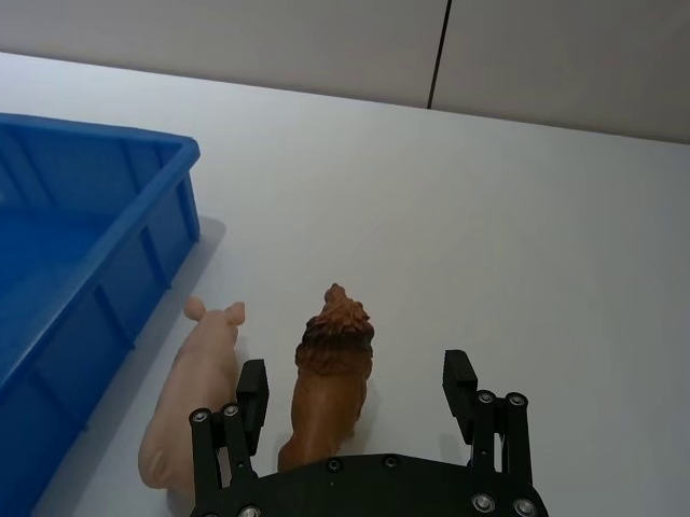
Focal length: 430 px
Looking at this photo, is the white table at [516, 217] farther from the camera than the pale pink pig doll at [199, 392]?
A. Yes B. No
A
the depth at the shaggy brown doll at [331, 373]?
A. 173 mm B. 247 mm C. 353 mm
A
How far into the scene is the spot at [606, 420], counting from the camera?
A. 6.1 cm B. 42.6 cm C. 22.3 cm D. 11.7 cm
C
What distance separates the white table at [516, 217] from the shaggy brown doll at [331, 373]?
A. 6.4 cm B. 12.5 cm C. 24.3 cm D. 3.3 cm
C
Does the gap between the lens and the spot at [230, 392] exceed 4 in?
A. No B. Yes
B
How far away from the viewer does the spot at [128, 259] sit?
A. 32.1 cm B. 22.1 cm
B
